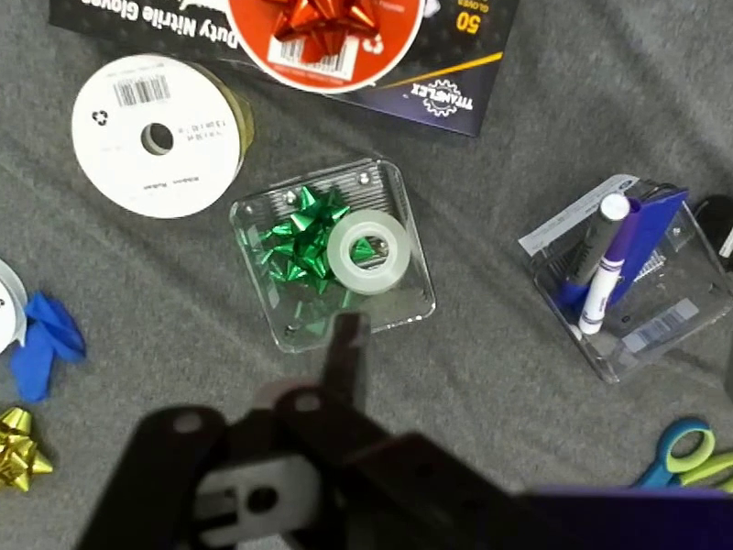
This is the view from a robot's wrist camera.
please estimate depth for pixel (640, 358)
449 mm
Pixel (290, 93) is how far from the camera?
434 mm
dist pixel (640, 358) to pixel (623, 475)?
146 mm
